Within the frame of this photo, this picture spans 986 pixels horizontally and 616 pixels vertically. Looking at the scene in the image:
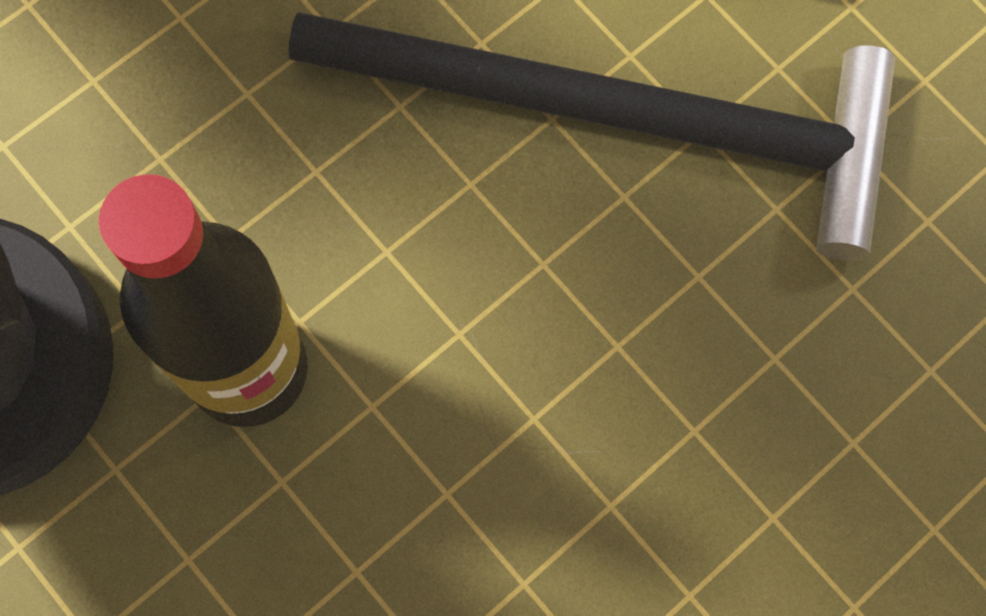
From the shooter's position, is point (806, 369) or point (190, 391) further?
point (806, 369)

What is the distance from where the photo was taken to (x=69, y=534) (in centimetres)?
60.2

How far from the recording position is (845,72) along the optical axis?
66.4cm

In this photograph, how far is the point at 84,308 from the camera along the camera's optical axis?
0.59 meters

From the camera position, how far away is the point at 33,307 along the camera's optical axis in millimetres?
593

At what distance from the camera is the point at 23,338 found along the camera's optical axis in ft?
1.88

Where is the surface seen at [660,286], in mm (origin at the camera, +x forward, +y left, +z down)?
(648, -86, -11)

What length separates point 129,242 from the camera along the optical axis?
15.79 inches

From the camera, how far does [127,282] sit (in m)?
0.47

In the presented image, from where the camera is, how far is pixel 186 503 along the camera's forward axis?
609mm

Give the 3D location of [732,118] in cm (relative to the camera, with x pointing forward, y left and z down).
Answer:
(64.6, -12.2, -9.7)

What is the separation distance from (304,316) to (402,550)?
4.97 inches

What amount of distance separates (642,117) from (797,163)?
8.5 centimetres

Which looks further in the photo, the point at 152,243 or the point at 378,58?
the point at 378,58

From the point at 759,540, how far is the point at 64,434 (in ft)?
1.10

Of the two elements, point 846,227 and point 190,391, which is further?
point 846,227

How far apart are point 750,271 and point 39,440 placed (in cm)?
35.7
